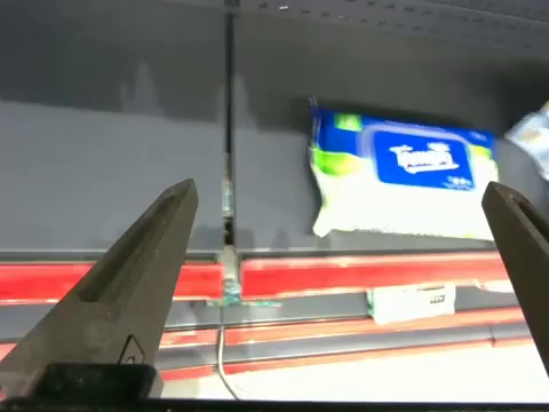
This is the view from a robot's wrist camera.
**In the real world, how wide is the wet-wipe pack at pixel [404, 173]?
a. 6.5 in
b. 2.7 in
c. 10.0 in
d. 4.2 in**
d. 4.2 in

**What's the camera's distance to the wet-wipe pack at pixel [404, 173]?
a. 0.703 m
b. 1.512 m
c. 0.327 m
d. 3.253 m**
c. 0.327 m

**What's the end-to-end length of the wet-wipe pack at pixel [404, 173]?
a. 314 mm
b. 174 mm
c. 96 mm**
b. 174 mm

